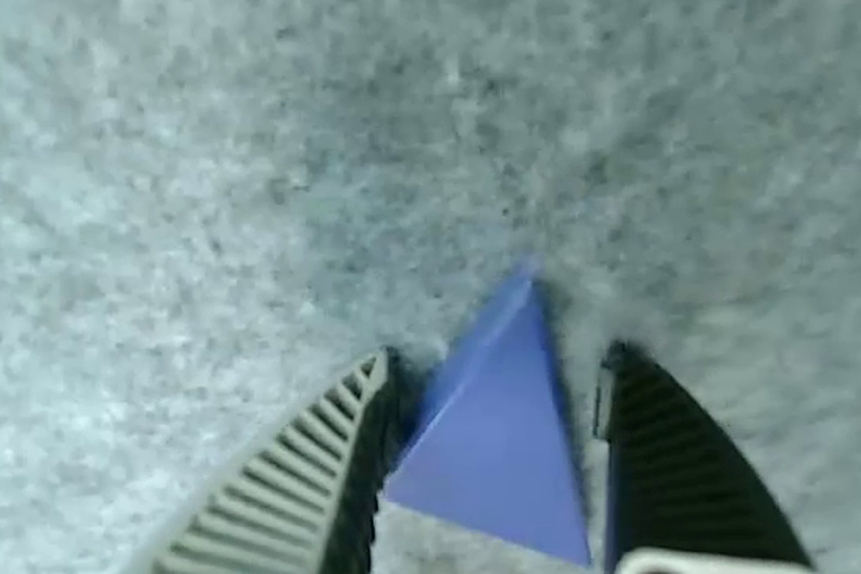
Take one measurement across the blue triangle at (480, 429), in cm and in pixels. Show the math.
Actual size ≈ 2.7 cm
Edge pixels: (408, 443), (560, 414)
Apparent size = √((560 - 408)² + (443 - 414)²) = 155 px
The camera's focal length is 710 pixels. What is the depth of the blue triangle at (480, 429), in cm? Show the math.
Depth = focal length × actual size / apparent size = 710 × 2.7 / 155 = 12.4 cm
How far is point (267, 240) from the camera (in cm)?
10.7
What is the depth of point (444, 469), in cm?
12.3
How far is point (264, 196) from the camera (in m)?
0.103
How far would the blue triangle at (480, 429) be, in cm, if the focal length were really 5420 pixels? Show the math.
Depth = focal length × actual size / apparent size = 5420 × 2.7 / 155 = 94.4 cm
